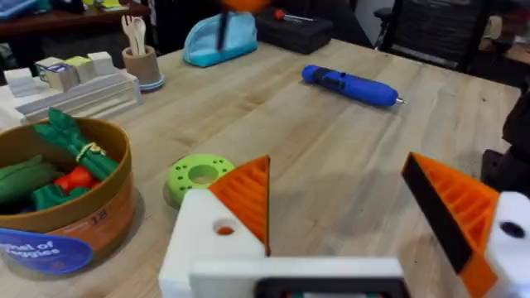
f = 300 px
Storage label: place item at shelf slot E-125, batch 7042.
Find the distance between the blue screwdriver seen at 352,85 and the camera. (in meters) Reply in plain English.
Along the camera's viewing axis, the blue screwdriver seen at 352,85 is 0.611 m out.
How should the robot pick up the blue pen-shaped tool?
Grip it around the middle of its blue body, keeping clear of the metal tip.
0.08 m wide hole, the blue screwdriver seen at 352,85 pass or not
Yes.
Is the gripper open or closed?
The gripper is open, with a gap between its two fingers.
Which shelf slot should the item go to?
Shelf slot E-125
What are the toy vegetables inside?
They are inside the round orange-brown container.
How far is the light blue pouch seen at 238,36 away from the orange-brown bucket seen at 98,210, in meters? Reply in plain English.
In the real scene, the light blue pouch seen at 238,36 and the orange-brown bucket seen at 98,210 are separated by 0.596 m, point to point.
